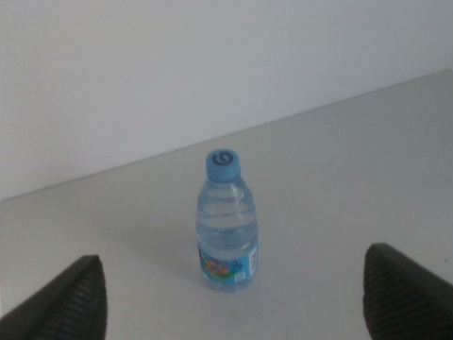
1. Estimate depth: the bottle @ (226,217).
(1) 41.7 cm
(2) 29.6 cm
(1)
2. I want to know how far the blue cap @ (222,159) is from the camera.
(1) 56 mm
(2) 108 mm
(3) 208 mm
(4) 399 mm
(4)
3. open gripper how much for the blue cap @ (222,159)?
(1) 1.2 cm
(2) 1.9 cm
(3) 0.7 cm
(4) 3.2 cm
(4)
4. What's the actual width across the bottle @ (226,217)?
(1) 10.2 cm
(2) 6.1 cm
(2)
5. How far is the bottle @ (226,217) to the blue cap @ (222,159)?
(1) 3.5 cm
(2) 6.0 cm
(2)
